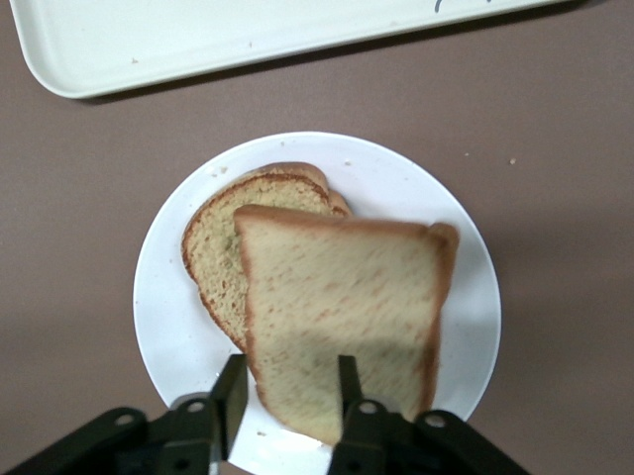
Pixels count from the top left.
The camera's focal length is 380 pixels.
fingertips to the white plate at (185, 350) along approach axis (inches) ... 3.6
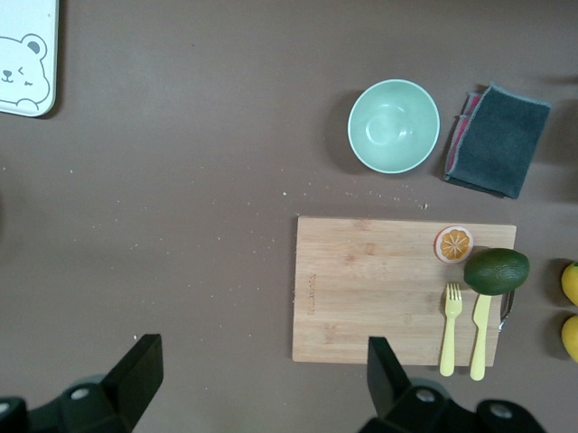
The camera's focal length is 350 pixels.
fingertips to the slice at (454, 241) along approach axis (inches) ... 14.0
